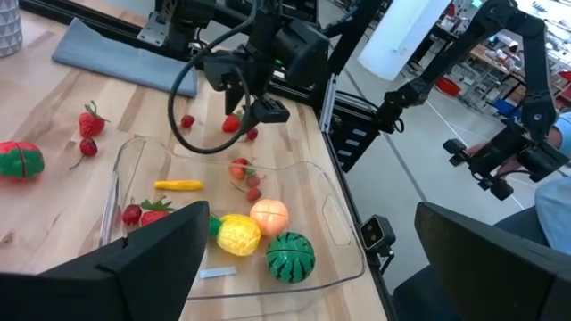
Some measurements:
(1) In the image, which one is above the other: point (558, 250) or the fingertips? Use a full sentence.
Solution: In the image, the fingertips are above point (558, 250).
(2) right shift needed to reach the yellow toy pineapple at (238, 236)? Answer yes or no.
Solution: No
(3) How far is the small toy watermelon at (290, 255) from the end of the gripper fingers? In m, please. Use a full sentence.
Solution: From the end effector fingertips to the small toy watermelon at (290, 255) it is 0.253 m.
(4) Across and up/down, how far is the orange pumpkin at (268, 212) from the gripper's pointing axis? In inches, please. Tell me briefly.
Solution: You'd move 1.4 in left and 5.5 in down.
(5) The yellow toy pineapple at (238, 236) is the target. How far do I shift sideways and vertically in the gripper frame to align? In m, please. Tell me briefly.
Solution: The gripper should go 0.071 m left and 0.148 m down.
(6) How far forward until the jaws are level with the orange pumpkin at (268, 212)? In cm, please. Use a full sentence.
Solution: The orange pumpkin at (268, 212) lies ahead of the gripper tips, along the gripper axis, by 24.5 cm.
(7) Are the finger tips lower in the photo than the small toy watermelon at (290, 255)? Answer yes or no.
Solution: No.
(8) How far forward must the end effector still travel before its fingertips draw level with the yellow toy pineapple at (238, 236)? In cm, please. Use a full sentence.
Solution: The forward distance from the fingertips along the approach axis to the yellow toy pineapple at (238, 236) is 20.3 cm.
